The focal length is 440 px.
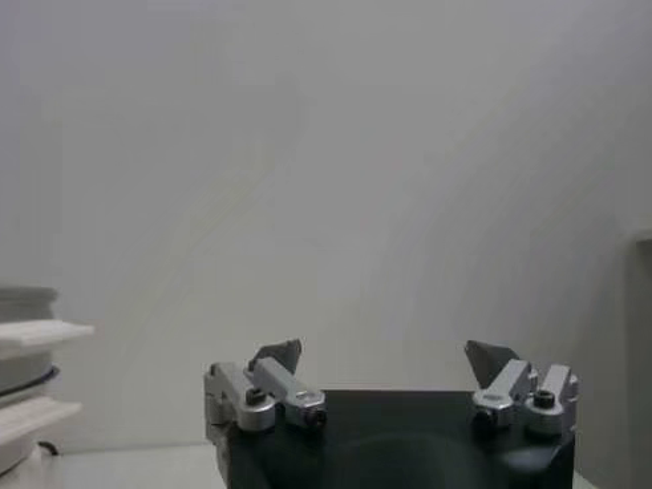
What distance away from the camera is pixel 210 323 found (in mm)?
669

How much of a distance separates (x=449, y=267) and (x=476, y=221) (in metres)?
0.090

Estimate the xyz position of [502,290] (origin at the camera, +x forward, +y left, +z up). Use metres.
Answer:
(0.702, -0.292, -0.076)

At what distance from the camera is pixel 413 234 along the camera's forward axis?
2.289 ft

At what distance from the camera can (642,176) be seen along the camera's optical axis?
73.2 centimetres

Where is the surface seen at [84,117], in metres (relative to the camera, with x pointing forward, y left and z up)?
(0.688, 0.357, 0.188)

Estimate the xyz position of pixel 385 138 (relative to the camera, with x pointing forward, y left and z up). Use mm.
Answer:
(704, -98, 169)

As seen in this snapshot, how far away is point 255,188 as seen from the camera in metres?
0.683

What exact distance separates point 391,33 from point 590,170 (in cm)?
41.3

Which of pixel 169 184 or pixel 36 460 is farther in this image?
pixel 169 184

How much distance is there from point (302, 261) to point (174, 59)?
367mm

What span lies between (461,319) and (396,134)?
1.037 feet

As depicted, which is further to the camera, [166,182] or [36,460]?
[166,182]

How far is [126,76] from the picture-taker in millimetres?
695

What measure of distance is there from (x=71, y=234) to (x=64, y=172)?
0.093m

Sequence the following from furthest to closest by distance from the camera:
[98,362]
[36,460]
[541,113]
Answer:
[541,113], [98,362], [36,460]

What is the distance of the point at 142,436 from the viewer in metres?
0.654

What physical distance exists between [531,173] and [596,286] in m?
0.224

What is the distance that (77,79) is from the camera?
693 millimetres

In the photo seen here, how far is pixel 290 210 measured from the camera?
2.244 feet

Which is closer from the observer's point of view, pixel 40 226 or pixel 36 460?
pixel 36 460

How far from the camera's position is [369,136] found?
2.306ft

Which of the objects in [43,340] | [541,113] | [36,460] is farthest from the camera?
[541,113]
